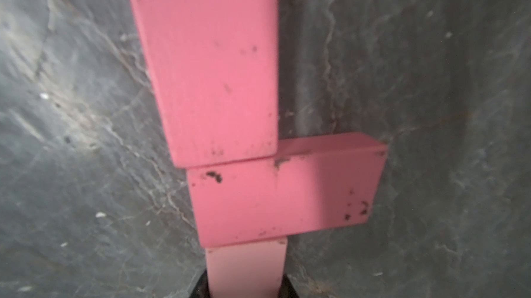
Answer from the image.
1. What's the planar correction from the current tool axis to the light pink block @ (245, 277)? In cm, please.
0.1 cm to the left / 2.0 cm up.
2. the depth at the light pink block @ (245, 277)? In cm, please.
About 7.6 cm.
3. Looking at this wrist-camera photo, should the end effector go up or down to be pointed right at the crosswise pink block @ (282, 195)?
Up.
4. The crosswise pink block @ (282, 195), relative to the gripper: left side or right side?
Right.
